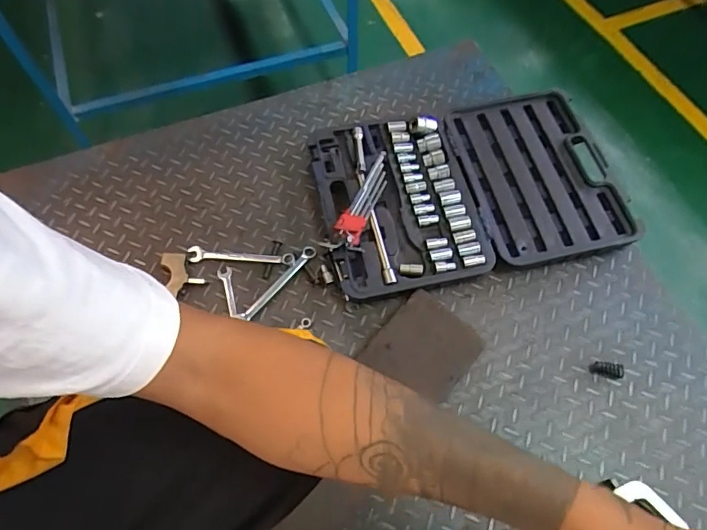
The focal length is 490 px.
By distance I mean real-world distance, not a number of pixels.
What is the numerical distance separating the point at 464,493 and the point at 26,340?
243mm

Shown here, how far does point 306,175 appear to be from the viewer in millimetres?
954

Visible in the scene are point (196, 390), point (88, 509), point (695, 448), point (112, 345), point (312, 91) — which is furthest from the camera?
point (312, 91)

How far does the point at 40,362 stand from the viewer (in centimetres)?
23.5

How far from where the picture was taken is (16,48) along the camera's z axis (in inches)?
53.81

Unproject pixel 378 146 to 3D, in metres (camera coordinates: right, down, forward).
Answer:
(0.049, -0.230, 0.941)

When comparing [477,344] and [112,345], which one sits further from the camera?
[477,344]

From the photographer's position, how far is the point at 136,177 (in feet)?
3.148

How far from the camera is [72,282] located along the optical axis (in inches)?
9.44

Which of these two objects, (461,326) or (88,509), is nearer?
(88,509)

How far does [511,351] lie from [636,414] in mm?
208

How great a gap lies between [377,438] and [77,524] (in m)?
0.266

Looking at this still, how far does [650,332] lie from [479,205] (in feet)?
1.179

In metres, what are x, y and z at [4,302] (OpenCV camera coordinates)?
(-0.154, 0.016, 0.214)

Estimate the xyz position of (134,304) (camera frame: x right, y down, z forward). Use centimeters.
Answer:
(-11.9, 2.2, 26.5)

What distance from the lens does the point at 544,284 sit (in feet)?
2.832

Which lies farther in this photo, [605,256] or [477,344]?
[605,256]

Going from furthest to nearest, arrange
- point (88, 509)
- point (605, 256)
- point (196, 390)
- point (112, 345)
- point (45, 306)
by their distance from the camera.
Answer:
point (605, 256) > point (88, 509) > point (196, 390) > point (112, 345) > point (45, 306)

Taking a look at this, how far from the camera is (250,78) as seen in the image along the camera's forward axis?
1.616 metres

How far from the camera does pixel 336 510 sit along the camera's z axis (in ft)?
2.144

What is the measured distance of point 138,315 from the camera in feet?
0.866

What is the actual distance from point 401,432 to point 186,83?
159.5cm

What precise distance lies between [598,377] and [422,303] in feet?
1.010
